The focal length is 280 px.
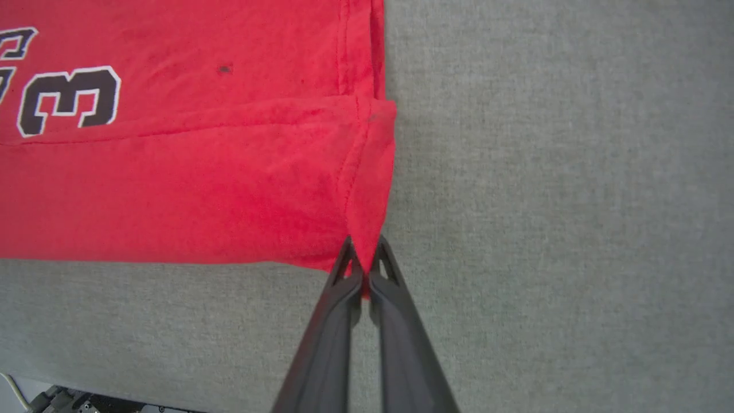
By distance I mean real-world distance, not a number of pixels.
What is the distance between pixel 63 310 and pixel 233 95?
16.7cm

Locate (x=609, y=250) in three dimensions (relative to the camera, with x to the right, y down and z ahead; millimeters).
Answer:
(125, 24, 142)

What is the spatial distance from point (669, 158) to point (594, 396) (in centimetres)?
13.0

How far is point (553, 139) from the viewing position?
146 mm

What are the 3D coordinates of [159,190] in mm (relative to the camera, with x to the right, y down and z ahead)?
(-113, -8, 155)

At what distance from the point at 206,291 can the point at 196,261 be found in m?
0.018

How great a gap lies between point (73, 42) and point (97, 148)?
7.1 cm

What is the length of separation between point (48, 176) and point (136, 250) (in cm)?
7.4

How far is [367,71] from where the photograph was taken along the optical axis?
14.5 centimetres

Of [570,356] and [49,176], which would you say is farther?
[49,176]

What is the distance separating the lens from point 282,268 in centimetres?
15.2

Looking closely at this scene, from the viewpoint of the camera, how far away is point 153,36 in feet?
0.526

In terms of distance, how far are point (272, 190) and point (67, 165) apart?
129 mm

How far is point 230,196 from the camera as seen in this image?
0.152 m

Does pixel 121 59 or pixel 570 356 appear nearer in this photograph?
pixel 570 356

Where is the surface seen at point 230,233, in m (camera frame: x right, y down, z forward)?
(-0.072, 0.015, 0.153)

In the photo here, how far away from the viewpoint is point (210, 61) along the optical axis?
15.8 centimetres

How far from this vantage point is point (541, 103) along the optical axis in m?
0.148

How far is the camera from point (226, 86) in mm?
157

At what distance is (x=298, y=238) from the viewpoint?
0.484 ft
